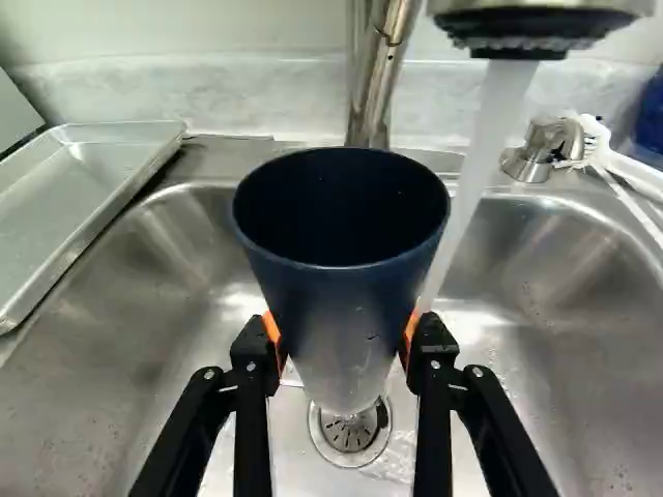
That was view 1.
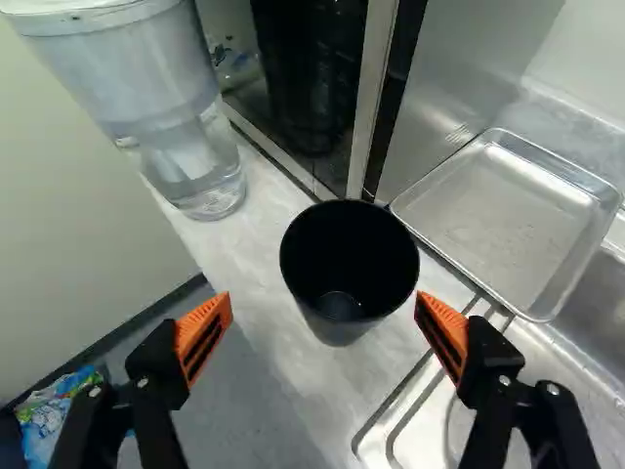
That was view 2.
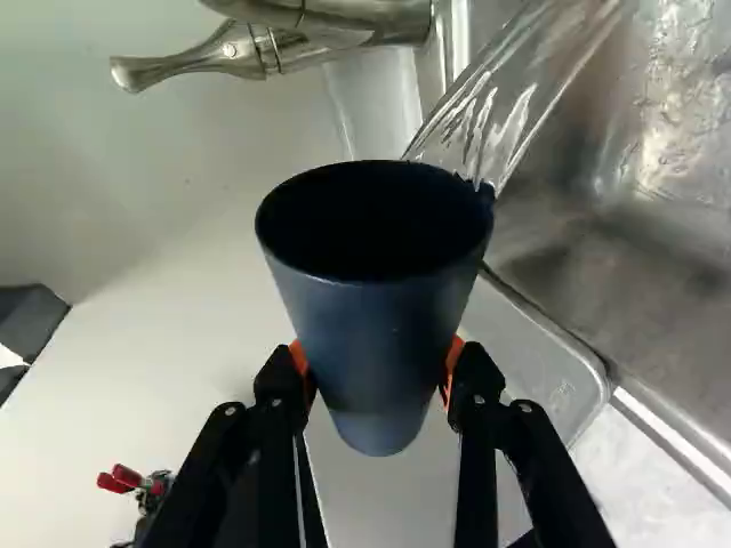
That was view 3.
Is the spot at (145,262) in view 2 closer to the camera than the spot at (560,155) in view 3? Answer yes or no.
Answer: No
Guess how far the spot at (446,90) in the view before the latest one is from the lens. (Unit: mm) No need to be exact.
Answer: Roughly 231 millimetres
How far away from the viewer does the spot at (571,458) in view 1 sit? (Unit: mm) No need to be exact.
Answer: Roughly 269 millimetres
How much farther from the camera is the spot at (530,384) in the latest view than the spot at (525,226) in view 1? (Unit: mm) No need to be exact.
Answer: 63 millimetres
